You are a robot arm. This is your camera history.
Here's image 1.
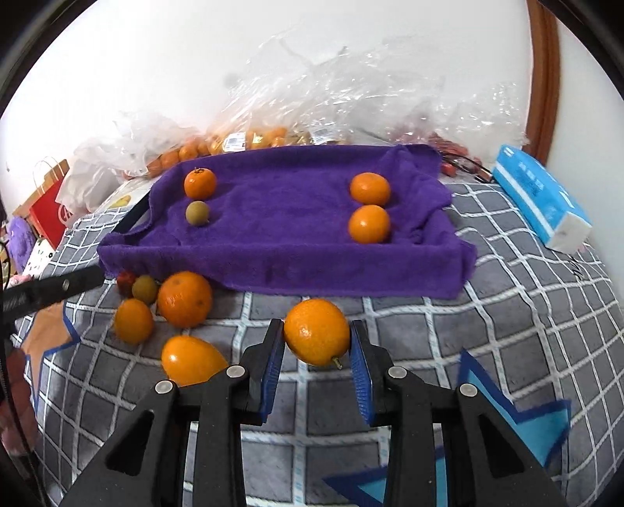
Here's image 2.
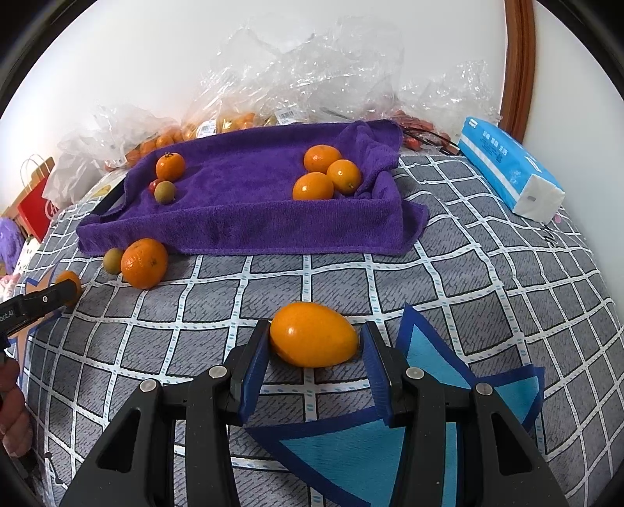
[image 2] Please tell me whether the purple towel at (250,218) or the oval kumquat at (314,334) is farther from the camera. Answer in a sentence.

The purple towel is further.

